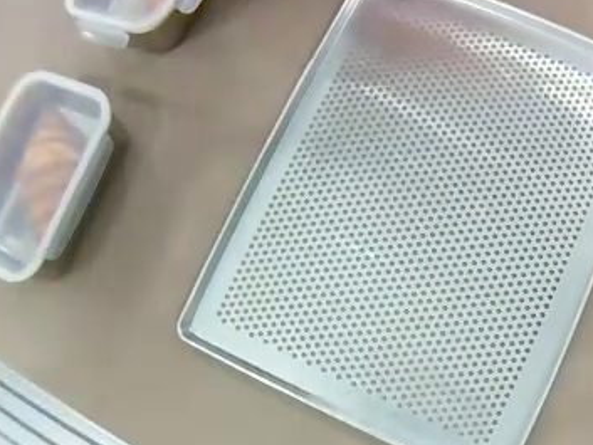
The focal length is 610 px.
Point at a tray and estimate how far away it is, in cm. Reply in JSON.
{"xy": [398, 274], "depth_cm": 51.0}
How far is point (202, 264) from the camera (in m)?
0.53
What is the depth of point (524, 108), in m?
0.52
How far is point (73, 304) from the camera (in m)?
0.54
